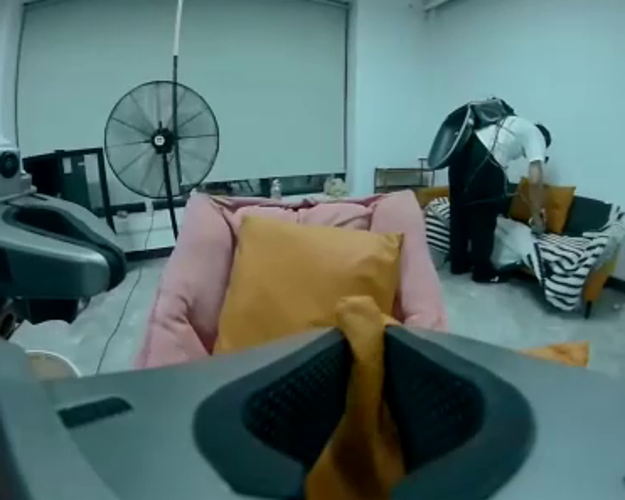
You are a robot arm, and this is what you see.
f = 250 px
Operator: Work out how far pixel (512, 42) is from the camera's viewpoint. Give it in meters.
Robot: around 1.301 m
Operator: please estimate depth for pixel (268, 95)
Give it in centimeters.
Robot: around 222.4 cm
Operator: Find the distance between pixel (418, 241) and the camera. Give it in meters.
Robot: around 0.550 m
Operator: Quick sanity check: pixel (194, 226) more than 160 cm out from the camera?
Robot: no
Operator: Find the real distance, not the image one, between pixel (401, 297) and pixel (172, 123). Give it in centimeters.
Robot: around 177.0 cm
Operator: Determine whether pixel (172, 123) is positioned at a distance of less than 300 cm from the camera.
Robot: yes
